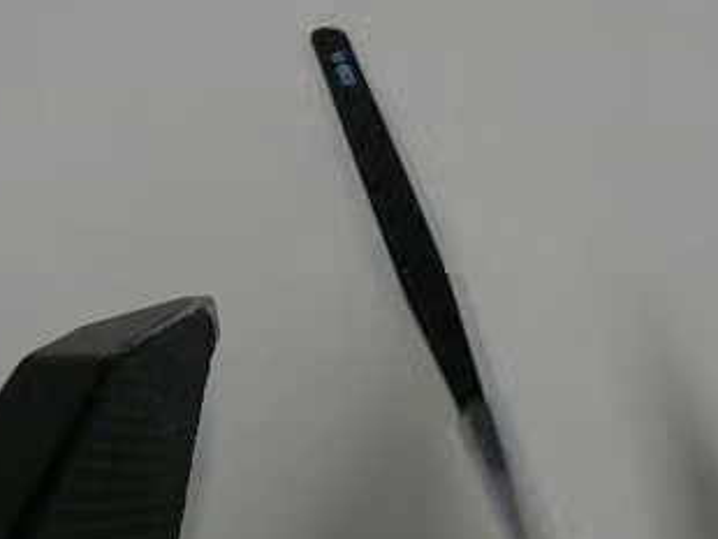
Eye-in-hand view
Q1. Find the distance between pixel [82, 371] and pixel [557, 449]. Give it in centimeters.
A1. 7.9

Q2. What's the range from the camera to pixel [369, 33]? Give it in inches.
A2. 8.0

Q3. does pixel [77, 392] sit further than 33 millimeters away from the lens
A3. yes

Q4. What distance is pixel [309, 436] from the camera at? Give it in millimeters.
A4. 132

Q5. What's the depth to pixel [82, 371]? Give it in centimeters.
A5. 7.5

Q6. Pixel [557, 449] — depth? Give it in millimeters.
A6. 132

